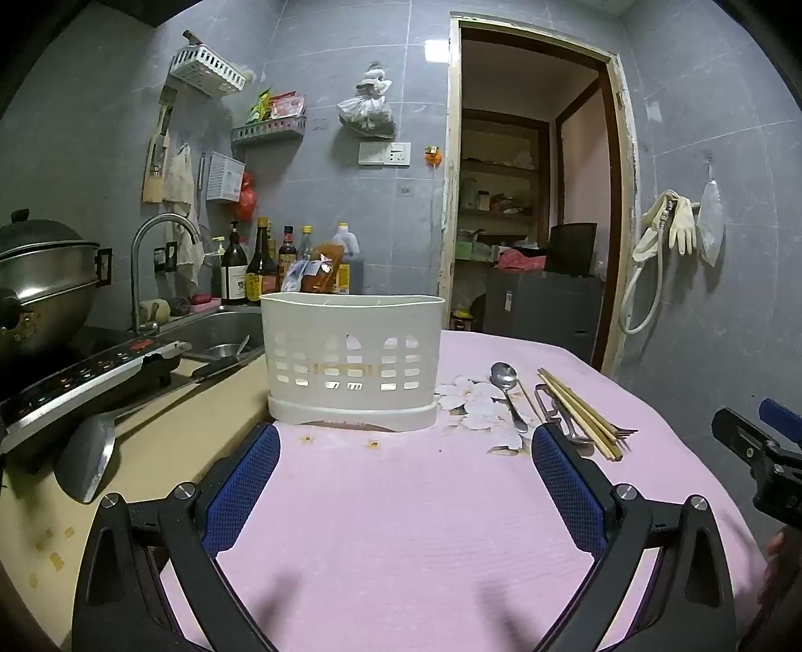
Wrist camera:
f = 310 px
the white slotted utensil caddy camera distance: 280 millimeters
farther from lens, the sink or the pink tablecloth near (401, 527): the sink
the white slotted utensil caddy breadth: 177 millimeters
